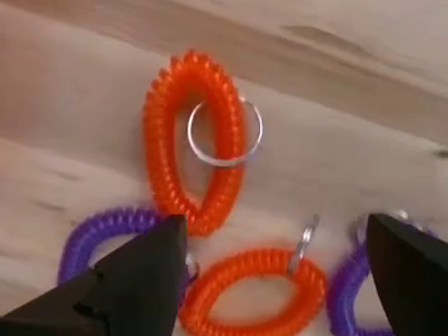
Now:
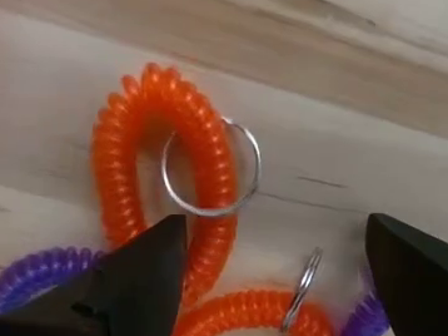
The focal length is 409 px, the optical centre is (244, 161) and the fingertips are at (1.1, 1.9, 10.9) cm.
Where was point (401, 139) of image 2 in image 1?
[381, 135]
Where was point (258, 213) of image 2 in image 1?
[268, 187]
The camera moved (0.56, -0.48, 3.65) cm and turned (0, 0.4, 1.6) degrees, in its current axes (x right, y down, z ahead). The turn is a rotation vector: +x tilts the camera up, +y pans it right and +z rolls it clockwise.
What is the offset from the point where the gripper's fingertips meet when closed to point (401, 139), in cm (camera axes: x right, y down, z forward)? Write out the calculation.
Match in image 1: (381, 135)
Lens distortion: small
With the camera's turn undone = (381, 135) rotated by (0, -0.4, -1.6) degrees = (377, 131)
Parallax in x = 377 − 401 = -24 px
Pixels from centre = 377 − 244 = 133 px
Depth = (focal length × move right − pixels from centre × move ahead) ÷ parallax = (409 × 0.56 − 133 × 3.65) ÷ (-24) = (229.04 − 485.45) ÷ (-24) = -256.41 ÷ (-24) = 10.7 cm
Right of the camera = (x − centre x) × depth ÷ focal length = (401 − 244) × 10.7 ÷ 409 = 4.1 cm
Down from the camera = (y − centre y) × depth ÷ focal length = (139 − 161) × 10.7 ÷ 409 = -0.6 cm
Offset = (right, down, depth) − fingertips = (4.1, -0.6, 10.7) − (1.1, 1.9, 10.9) = (3.0, -2.5, -0.2) cm
Would the fingertips close on that exact spot? no
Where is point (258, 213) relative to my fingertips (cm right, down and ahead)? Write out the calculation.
Match in image 1: (268, 187)
Lens distortion: small
With the camera's turn undone = (268, 187) rotated by (0, -0.4, -1.6) degrees = (266, 186)
Parallax in y = 186 − 213 = -27 px
Pixels from centre = 186 − 161 = 25 px
Depth = (focal length × move down − pixels from centre × move ahead) ÷ parallax = (409 × (-0.48) − 25 × 3.65) ÷ (-27) = (-196.32 − 91.25) ÷ (-27) = -287.57 ÷ (-27) = 10.7 cm
Right of the camera = (x − centre x) × depth ÷ focal length = (258 − 244) × 10.7 ÷ 409 = 0.4 cm
Down from the camera = (y − centre y) × depth ÷ focal length = (213 − 161) × 10.7 ÷ 409 = 1.4 cm
Offset = (right, down, depth) − fingertips = (0.4, 1.4, 10.7) − (1.1, 1.9, 10.9) = (-0.7, -0.5, -0.2) cm
Would the fingertips close on that exact spot? yes
